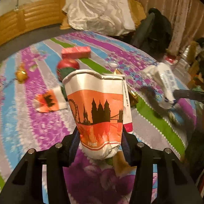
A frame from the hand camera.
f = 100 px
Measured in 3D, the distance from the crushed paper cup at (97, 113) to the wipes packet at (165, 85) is 0.19 meters.
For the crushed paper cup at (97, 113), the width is 0.05 meters.
